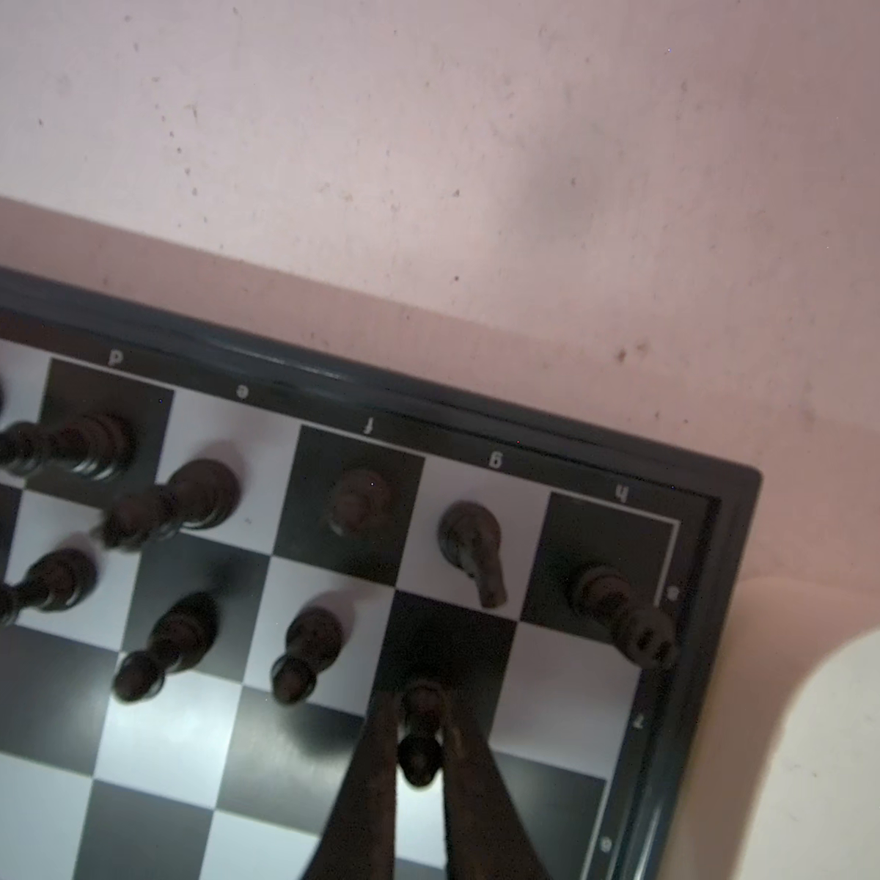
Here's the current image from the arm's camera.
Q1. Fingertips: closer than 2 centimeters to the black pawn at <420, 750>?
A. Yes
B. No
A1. A

